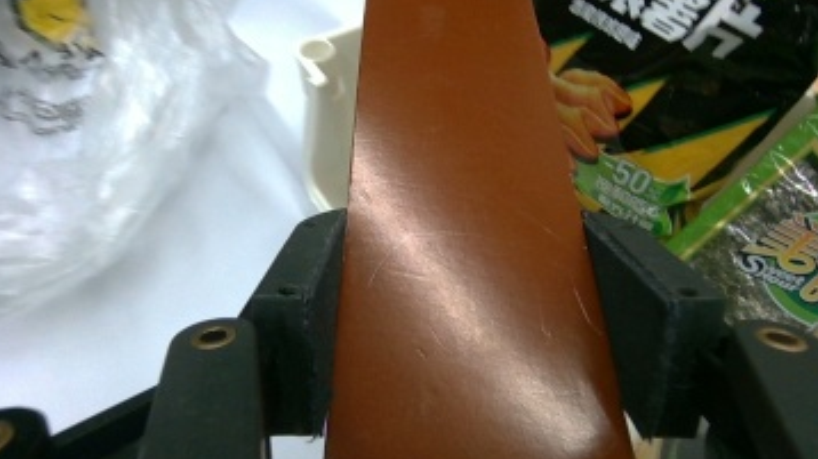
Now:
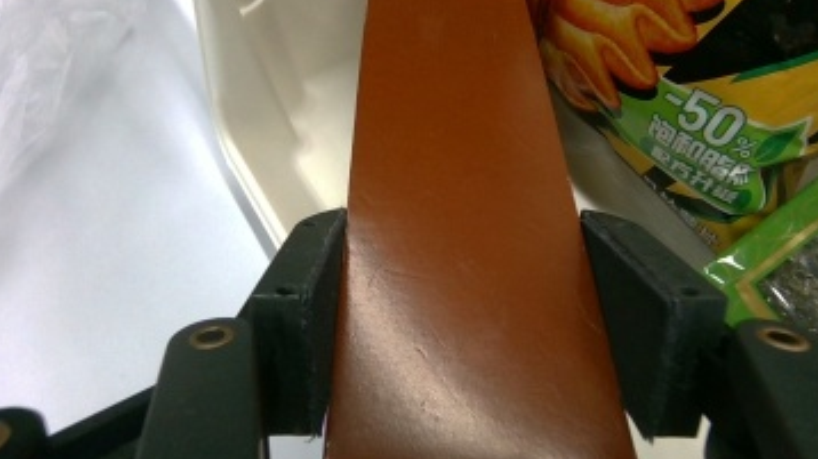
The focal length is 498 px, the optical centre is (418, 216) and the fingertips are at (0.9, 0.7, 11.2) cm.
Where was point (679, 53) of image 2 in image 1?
[609, 137]
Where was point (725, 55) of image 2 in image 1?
[635, 138]
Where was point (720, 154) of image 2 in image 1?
[640, 198]
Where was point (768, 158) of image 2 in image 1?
[669, 201]
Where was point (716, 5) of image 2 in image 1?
[627, 110]
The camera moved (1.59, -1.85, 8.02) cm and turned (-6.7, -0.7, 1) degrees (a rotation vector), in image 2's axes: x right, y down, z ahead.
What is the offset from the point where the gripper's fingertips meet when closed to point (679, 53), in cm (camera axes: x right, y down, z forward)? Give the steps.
In image 1: (609, 137)
Lens distortion: small
With the camera's turn undone = (609, 137) rotated by (6.7, 0.7, -1) degrees = (619, 72)
Shift in x = 619 - 679 = -60 px
Pixels from centre = 619 - 418 = 201 px
Depth = (focal length * move right - pixels from centre * move ahead) / shift = (498 * 1.59 - 201 * 8.02) / (-60) = (791.82 - 1612.02) / (-60) = -820.2 / (-60) = 13.7 cm
Right of the camera = (x - centre x) * depth / focal length = (679 - 418) * 13.7 / 498 = 7.2 cm
Down from the camera = (y - centre y) * depth / focal length = (53 - 216) * 13.7 / 498 = -4.5 cm
From the fingertips = (right, down, depth) - fingertips = (7.2, -4.5, 13.7) - (0.9, 0.7, 11.2) = (6.3, -5.2, 2.5) cm
Between the fingers? no
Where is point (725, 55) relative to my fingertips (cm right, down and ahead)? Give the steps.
In image 1: (635, 138)
Lens distortion: small
With the camera's turn undone = (635, 138) rotated by (6.7, 0.7, -1) degrees = (646, 72)
Shift in x = 646 - 725 = -79 px
Pixels from centre = 646 - 418 = 228 px
Depth = (focal length * move right - pixels from centre * move ahead) / shift = (498 * 1.59 - 228 * 8.02) / (-79) = (791.82 - 1828.56) / (-79) = -1036.74 / (-79) = 13.1 cm
Right of the camera = (x - centre x) * depth / focal length = (725 - 418) * 13.1 / 498 = 8.1 cm
Down from the camera = (y - centre y) * depth / focal length = (55 - 216) * 13.1 / 498 = -4.2 cm
From the fingertips = (right, down, depth) - fingertips = (8.1, -4.2, 13.1) - (0.9, 0.7, 11.2) = (7.2, -4.9, 1.9) cm
Between the fingers? no
